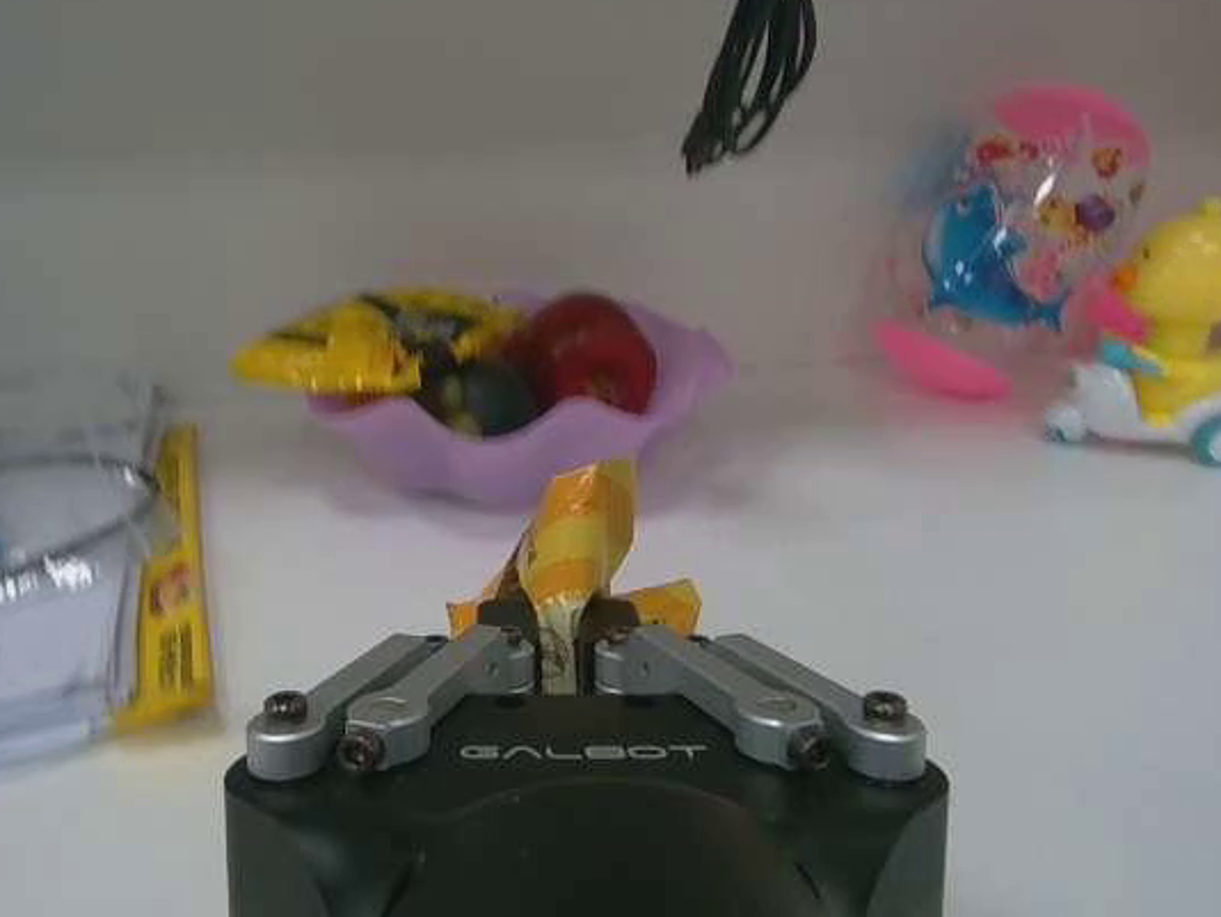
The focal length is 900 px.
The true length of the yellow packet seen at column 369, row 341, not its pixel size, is 12.5 cm.
